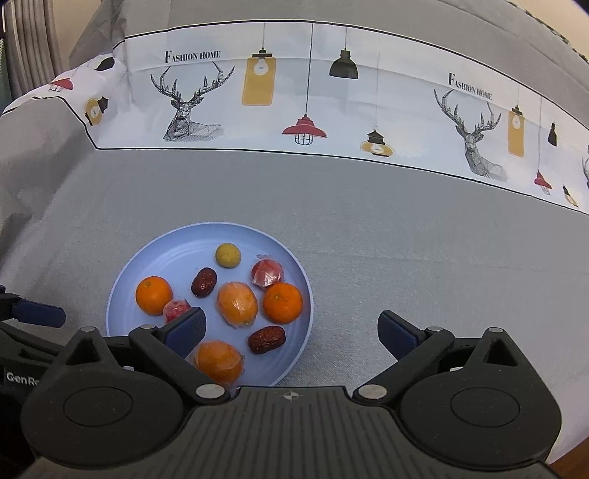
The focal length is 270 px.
The camera's distance to the spot at pixel (x=442, y=118) is greater than its distance to the spot at pixel (x=222, y=227) by 17.5cm.
The Euclidean distance from the spot at pixel (x=105, y=214) to the spot at pixel (x=442, y=118) measures 65.0cm.
Measured in 3D, the distance from the spot at pixel (x=147, y=201) to the spot at pixel (x=448, y=360) is 40.1cm.
In this image, the depth of the spot at pixel (x=448, y=360) is roughly 7.8cm.
The spot at pixel (x=419, y=117) sits 48.0cm from the camera.
